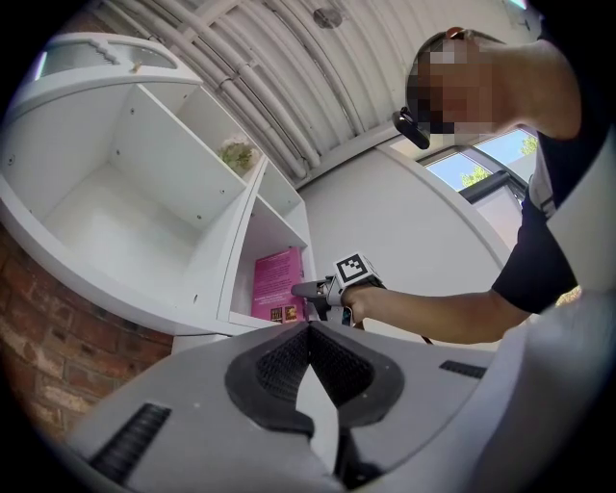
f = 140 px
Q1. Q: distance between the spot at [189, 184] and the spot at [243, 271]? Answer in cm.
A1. A string stretched from the spot at [189, 184] to the spot at [243, 271] would measure 34.9 cm.

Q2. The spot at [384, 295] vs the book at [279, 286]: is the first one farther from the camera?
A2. No.

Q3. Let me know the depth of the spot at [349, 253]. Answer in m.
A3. The range from the camera to the spot at [349, 253] is 0.854 m.

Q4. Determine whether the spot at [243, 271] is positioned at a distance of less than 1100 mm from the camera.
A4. Yes.

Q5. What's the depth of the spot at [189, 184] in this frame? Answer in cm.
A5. The z-distance from the camera to the spot at [189, 184] is 30.2 cm.

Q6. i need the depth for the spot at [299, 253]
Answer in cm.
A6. The camera sees the spot at [299, 253] at a depth of 46.2 cm.

